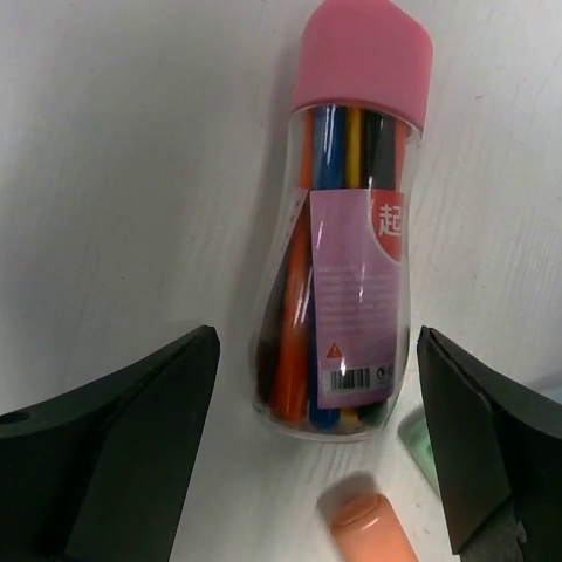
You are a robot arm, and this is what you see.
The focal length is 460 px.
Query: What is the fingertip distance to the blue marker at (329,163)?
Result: The gap is 2.2 inches.
